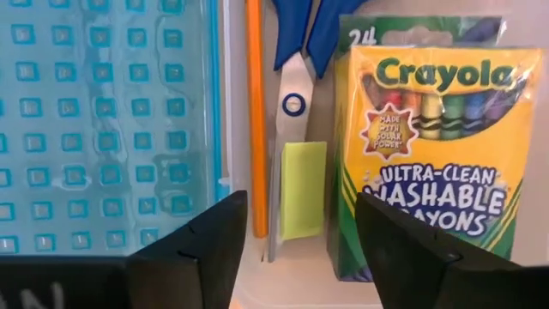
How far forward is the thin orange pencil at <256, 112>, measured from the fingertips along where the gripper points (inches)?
1.2 in
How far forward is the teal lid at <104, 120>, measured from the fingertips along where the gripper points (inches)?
1.6 in
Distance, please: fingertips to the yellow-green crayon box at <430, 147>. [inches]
2.1 in
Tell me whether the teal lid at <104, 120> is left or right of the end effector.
left
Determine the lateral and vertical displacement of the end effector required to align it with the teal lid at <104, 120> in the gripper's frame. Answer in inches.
left by 3.8 in, up by 1.0 in
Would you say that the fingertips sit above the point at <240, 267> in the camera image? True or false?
true
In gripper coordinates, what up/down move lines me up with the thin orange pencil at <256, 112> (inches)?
up by 1.2 in
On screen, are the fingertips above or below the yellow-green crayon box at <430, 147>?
below
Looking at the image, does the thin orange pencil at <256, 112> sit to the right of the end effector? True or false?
false
